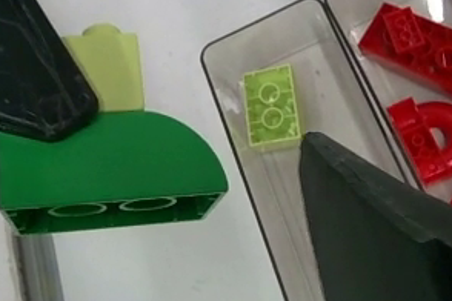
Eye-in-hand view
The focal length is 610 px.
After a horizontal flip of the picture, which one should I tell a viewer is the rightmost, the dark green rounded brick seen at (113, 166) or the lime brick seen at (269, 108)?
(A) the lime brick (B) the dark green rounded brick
B
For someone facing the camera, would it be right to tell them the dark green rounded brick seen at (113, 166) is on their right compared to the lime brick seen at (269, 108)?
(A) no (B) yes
B
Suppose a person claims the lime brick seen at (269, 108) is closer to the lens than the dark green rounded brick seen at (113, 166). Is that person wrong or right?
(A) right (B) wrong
B
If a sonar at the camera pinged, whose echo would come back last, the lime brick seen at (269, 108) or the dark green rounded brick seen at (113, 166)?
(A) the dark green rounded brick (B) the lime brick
B
